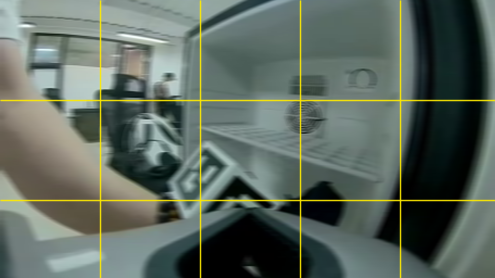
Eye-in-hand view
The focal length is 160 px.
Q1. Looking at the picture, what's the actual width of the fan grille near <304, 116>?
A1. 8.0 centimeters

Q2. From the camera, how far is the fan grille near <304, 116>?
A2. 37.1 centimeters

